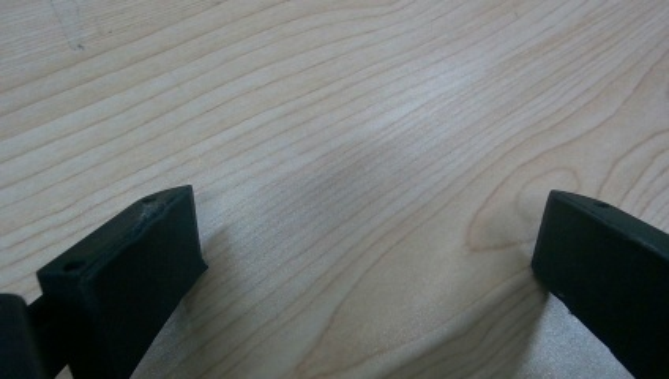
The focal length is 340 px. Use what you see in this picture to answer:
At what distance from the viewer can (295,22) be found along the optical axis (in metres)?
0.14

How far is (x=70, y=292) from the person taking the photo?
0.05 metres

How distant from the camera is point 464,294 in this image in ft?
0.30

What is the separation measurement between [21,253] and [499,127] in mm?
153

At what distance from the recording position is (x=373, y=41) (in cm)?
13.2

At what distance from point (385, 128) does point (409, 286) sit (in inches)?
2.04

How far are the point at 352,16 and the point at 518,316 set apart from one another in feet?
0.40

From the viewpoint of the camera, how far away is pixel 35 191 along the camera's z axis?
106 mm

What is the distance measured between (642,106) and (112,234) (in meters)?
0.16

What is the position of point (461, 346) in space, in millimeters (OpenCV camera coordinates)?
(33, 41, 87)

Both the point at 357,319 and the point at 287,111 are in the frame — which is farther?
the point at 287,111

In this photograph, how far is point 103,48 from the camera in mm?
130

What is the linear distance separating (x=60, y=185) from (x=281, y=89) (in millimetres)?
77

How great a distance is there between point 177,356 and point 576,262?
0.10 metres

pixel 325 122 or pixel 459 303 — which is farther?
pixel 325 122

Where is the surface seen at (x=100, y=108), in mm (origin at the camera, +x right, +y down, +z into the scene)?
(-82, -28, 119)

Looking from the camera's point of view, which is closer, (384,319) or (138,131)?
(384,319)

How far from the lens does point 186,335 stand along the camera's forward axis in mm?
89

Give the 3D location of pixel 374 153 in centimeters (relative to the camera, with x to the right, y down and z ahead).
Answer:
(1.4, -1.1, 11.1)

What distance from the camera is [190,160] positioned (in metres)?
0.11

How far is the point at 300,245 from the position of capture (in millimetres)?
99
